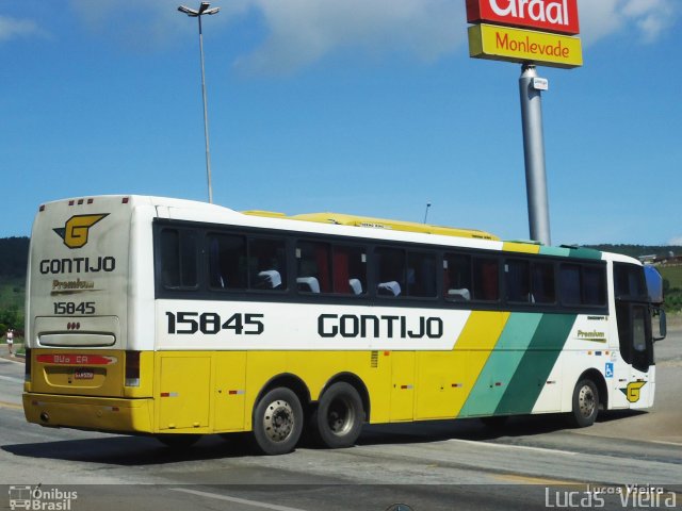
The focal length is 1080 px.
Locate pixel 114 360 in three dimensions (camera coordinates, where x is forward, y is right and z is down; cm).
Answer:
(1348, -284, 131)

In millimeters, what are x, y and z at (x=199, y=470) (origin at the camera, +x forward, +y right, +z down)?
(13227, -1734, 2637)

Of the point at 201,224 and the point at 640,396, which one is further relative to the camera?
the point at 640,396

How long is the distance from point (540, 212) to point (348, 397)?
21.1 metres

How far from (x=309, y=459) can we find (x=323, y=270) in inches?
115

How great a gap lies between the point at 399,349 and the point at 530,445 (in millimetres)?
3131

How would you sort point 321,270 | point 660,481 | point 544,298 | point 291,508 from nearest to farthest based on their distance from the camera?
point 291,508
point 660,481
point 321,270
point 544,298

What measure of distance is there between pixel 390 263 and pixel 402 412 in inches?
93.5

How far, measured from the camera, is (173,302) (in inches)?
541

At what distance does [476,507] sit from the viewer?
34.2ft

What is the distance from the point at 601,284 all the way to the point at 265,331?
30.6 feet

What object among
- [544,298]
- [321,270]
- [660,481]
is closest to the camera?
[660,481]

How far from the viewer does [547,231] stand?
36.1m

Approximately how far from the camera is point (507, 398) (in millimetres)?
19344

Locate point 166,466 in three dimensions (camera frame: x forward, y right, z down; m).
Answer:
(13.56, -2.19, 2.66)

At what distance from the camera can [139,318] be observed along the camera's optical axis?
43.9ft

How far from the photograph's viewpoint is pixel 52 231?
47.9 feet

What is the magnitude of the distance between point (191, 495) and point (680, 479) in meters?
6.01

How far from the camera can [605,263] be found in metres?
21.9

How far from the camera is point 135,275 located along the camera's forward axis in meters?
13.4

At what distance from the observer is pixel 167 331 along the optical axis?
13.6 m

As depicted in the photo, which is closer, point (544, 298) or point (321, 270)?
point (321, 270)

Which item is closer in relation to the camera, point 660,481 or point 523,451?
point 660,481
